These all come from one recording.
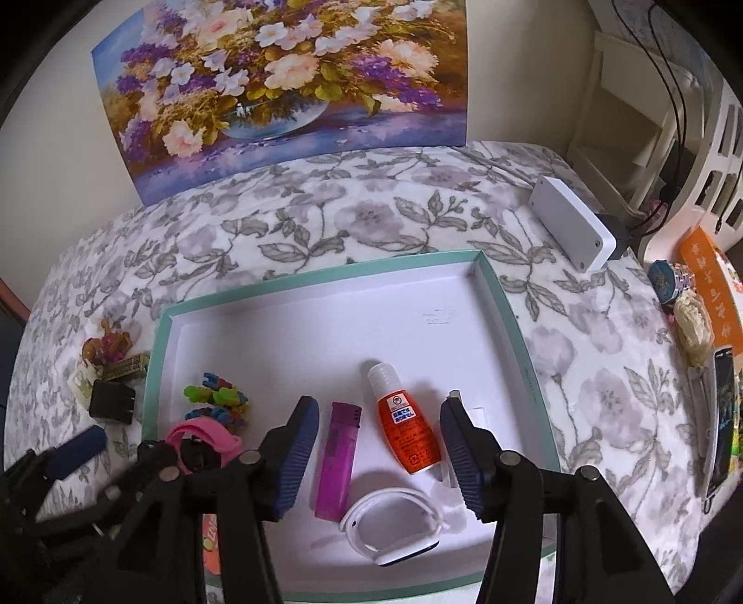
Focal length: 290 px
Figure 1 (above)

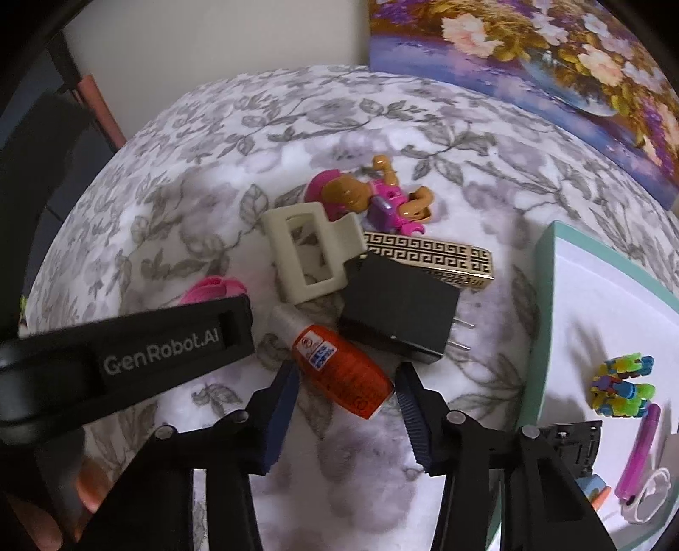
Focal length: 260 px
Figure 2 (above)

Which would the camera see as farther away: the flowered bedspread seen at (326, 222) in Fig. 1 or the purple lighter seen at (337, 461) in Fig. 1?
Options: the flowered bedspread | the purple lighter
the flowered bedspread
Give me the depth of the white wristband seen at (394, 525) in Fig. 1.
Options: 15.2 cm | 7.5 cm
15.2 cm
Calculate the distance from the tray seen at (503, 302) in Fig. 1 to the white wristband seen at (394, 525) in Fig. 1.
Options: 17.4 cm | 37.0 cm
17.4 cm
